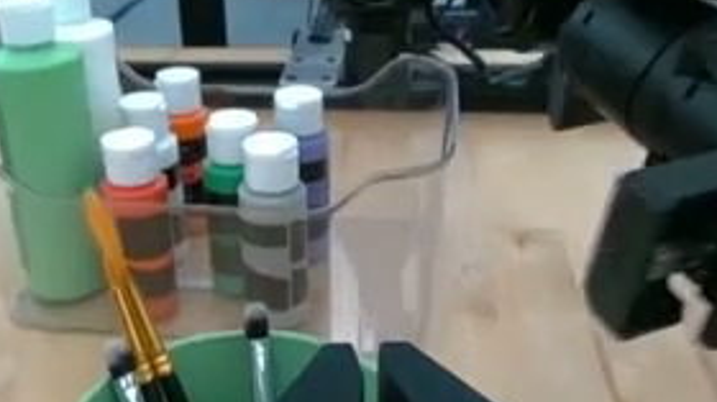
Tell me how far into the scene the point at <669, 239> sits, measured from the camera. Measure in mm. A rough figure will do. Don't use digits. -> Two hundred thirty-nine millimetres
Tell me how far into the scene the point at <75, 270> sits, measured from the camera. Measure in mm. A rough figure will do. Don't use digits. -> Four hundred thirty-three millimetres
Tell me how far into the scene the point at <564, 206> sits, measured from the camera. Measure in mm. A rough figure will do. Don't use digits. -> Five hundred seventy-three millimetres
Tell me how far into the scene the point at <55, 34> sits, measured from the camera. Measure in mm. A rough figure will do. Don't use digits. -> Four hundred thirteen millimetres
Tell me how far into the scene the point at <316, 136> sits, measured from the camera. Measure in mm. A rough figure will do. Don't use digits. -> Four hundred sixty-eight millimetres
Tell me how far into the scene the point at <615, 241> sits, measured from the camera. Measure in mm. A rough figure will do. Don't use digits. -> Two hundred forty-five millimetres
what depth is the point at <403, 241> at
Measure in mm. A rough figure will do. Don't use digits. -> Four hundred seven millimetres
